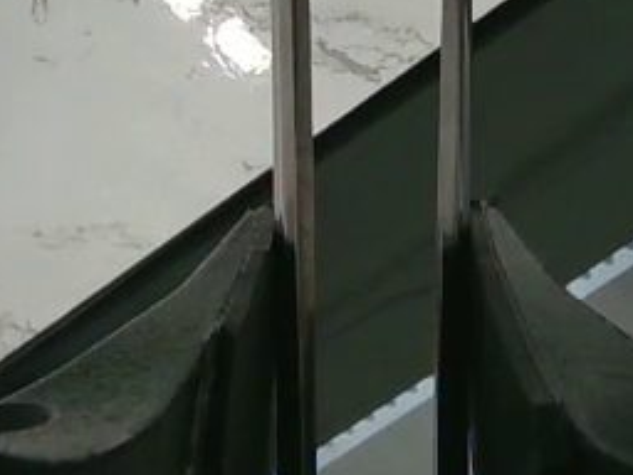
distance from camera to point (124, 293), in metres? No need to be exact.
Around 0.37 metres.
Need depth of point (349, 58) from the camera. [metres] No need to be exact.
Around 0.32 metres.
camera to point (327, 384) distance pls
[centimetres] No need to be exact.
Around 41 centimetres.
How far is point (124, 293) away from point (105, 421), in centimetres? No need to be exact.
Around 30 centimetres.
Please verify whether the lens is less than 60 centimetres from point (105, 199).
Yes.
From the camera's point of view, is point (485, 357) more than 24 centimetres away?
No.
